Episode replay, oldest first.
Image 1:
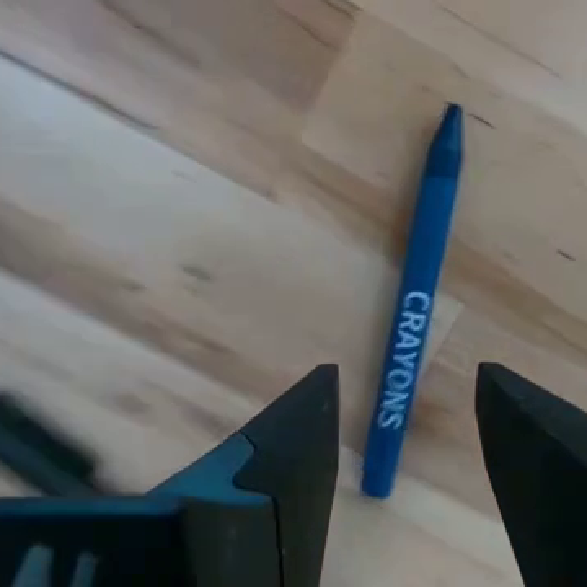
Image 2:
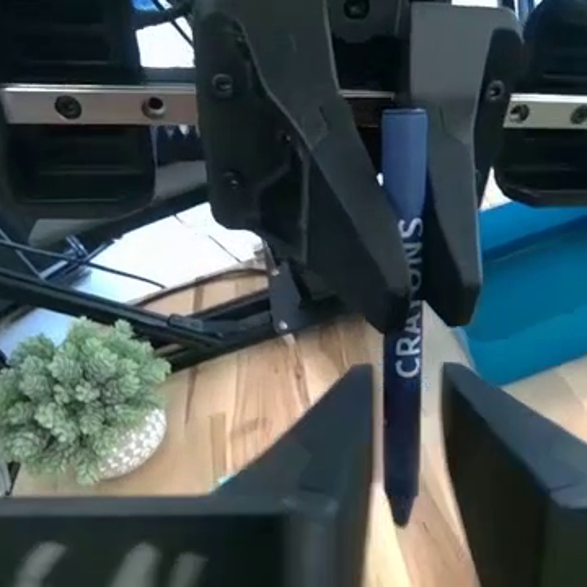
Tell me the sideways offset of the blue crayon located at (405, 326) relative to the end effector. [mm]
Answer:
3mm left
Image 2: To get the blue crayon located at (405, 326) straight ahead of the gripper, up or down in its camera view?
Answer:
up
